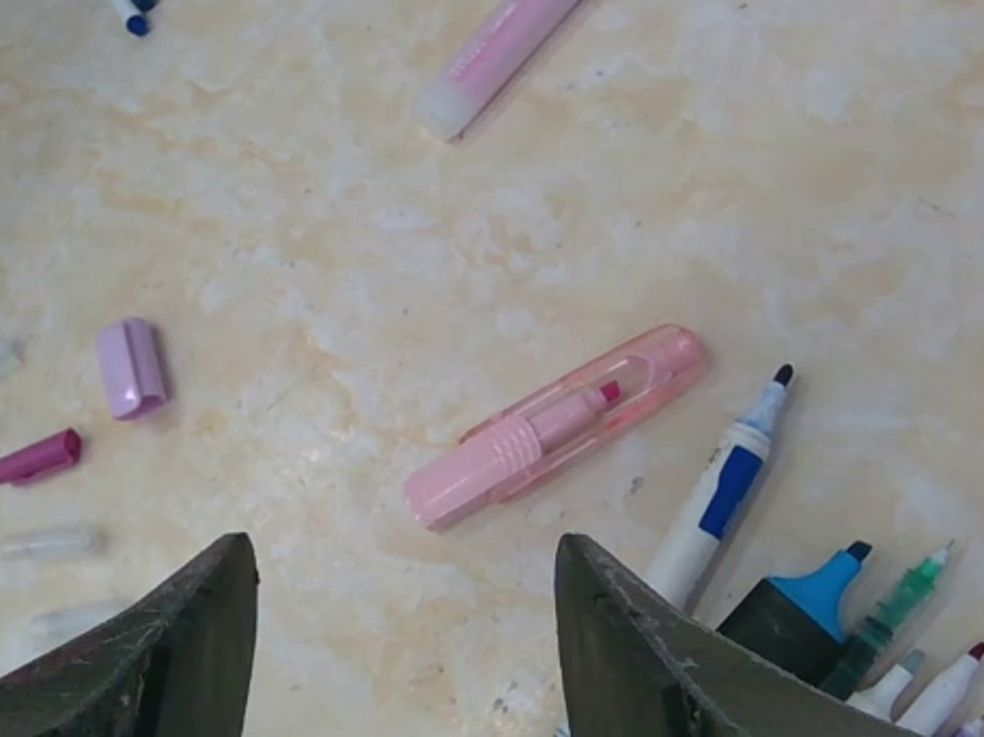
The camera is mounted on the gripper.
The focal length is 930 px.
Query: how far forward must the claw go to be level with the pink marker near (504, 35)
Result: 26.7 cm
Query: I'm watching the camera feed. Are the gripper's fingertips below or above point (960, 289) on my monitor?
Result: below
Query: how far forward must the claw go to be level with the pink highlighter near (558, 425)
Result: 11.8 cm
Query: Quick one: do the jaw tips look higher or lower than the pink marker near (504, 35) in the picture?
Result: lower
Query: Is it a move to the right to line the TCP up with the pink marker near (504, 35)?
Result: yes
